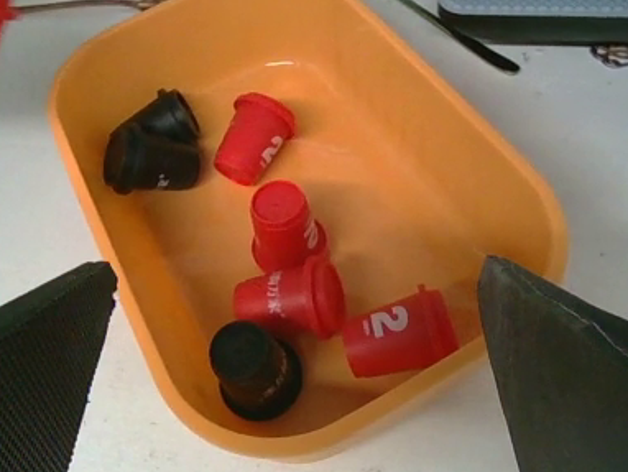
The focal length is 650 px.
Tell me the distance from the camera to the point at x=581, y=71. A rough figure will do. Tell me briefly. The scene depth at the point at x=581, y=71 is 364 millimetres.
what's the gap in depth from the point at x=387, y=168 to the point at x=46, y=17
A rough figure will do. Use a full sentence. Behind the point at x=387, y=168, at a greater camera distance, sits the point at x=46, y=17, by 112 millimetres.
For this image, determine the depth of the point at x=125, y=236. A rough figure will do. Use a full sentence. In this image, the depth of the point at x=125, y=236 is roughly 294 millimetres.
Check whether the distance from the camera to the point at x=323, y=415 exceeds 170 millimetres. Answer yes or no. yes
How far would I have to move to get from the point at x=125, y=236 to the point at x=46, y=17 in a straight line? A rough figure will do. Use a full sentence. Measured point to point, the point at x=125, y=236 and the point at x=46, y=17 are 247 millimetres apart.
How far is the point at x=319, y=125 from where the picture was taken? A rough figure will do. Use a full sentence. From the look of it, the point at x=319, y=125 is 360 millimetres from the camera.
